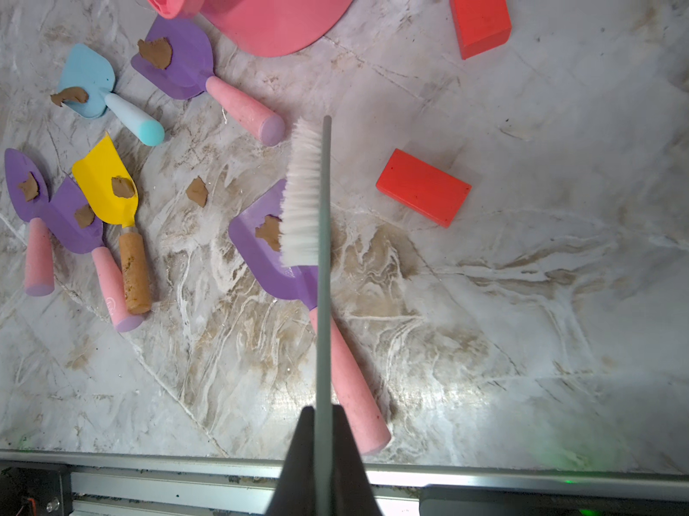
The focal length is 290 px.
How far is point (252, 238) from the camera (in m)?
0.25
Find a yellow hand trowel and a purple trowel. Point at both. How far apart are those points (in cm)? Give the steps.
Yellow hand trowel: at (100, 174), depth ≈ 33.4 cm
Purple trowel: at (80, 241), depth ≈ 35.0 cm
Difference in the image plane ≈ 7.9 cm
Depth difference = 35.0 − 33.4 = 1.6 cm
Distance = √(difference in the image plane² + depth difference²) = √(7.9² + 1.6²) = 8.1 cm
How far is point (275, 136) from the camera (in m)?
0.24
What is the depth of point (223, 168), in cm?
28.8
